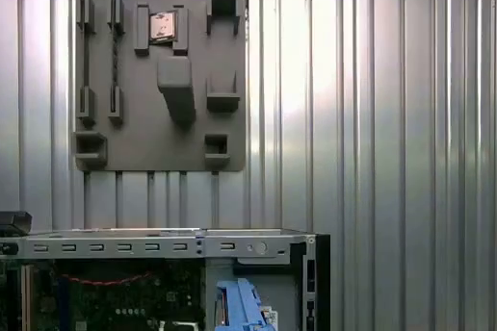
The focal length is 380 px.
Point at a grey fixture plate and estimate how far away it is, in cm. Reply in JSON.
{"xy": [136, 131], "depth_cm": 46.7}
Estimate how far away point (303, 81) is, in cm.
48.2
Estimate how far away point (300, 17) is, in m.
0.481
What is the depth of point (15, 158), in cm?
47.2
